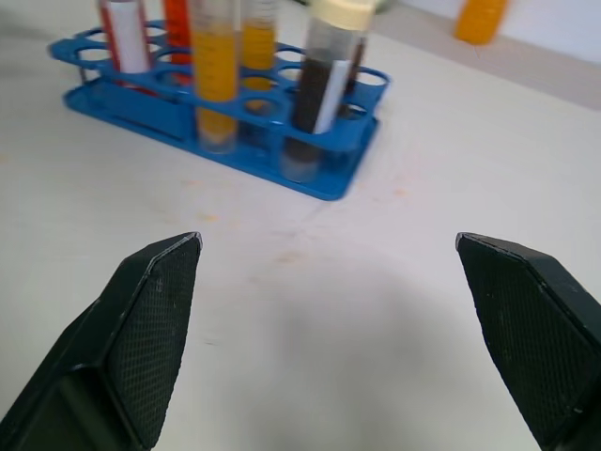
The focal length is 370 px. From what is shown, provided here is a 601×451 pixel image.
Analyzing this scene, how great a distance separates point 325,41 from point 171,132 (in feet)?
0.45

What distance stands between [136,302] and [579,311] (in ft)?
0.25

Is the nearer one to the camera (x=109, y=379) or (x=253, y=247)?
(x=109, y=379)

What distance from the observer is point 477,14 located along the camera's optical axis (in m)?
0.54

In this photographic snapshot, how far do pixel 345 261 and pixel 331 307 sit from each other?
1.46 inches

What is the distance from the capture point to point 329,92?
217 millimetres

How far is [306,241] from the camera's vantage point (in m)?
0.23

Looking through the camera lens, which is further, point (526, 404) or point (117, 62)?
point (117, 62)

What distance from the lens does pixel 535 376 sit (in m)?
0.07

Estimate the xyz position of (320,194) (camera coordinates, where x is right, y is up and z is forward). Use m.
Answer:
(0.018, 0.020, 0.261)

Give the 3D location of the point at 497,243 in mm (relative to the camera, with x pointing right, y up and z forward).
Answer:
(47, -5, 85)

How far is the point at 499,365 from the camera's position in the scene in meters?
0.08

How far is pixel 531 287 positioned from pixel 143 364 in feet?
0.24

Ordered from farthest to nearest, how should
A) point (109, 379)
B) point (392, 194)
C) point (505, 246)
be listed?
point (392, 194)
point (505, 246)
point (109, 379)

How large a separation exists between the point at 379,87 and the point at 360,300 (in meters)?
0.18

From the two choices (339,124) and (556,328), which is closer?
(556,328)

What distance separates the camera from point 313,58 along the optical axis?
208 mm

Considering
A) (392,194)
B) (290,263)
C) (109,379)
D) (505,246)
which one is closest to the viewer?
(109,379)

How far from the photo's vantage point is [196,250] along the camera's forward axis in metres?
0.10

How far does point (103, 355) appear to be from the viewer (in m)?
0.06

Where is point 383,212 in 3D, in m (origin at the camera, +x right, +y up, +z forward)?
(0.063, 0.008, 0.263)

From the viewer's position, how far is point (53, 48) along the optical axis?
275 millimetres

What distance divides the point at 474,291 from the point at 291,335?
0.361ft
